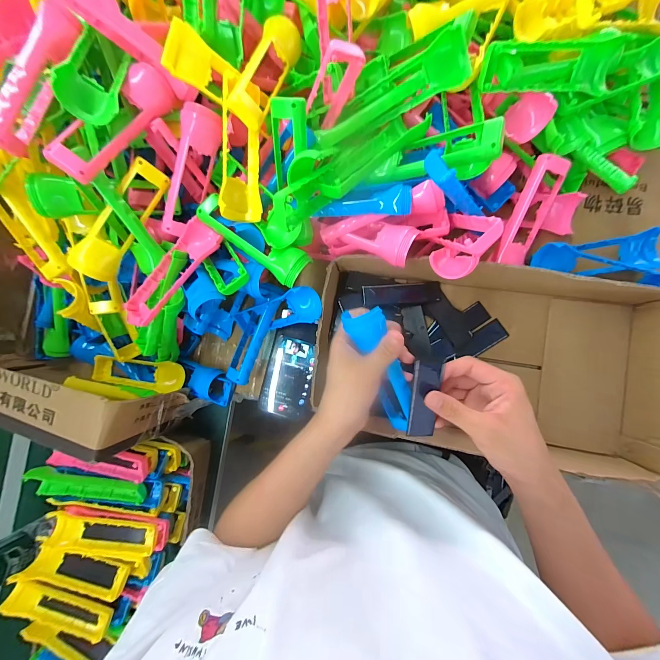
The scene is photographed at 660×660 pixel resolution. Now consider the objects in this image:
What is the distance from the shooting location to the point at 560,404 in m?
0.454

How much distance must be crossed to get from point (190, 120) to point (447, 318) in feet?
1.380

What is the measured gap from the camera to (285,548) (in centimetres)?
29.1

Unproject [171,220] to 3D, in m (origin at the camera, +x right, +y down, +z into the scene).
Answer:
(-0.205, -0.141, 0.387)

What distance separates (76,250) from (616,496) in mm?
1859

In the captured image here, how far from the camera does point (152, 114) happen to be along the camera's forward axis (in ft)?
1.170

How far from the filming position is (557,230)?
1.379 feet

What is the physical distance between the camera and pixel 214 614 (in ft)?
0.853

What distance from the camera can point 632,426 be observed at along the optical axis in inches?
15.10

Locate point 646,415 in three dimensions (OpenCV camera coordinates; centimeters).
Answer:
(39.3, 10.6, 37.2)

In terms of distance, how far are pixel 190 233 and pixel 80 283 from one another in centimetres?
17.2

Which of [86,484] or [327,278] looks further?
[86,484]

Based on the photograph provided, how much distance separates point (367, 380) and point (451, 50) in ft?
1.222

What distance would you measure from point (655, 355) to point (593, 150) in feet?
0.866

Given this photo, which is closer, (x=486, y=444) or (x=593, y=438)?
(x=486, y=444)

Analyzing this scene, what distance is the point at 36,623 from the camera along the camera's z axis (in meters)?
0.456

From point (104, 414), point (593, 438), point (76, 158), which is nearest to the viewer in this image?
point (76, 158)

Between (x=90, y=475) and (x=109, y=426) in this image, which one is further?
(x=90, y=475)

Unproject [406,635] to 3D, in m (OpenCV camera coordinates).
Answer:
(0.053, 0.213, 0.209)

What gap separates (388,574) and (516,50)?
1.779 feet

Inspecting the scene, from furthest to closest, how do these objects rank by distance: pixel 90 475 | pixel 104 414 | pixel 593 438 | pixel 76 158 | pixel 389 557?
pixel 90 475
pixel 593 438
pixel 104 414
pixel 76 158
pixel 389 557

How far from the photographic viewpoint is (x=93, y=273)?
14.80 inches

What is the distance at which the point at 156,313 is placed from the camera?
0.390 m
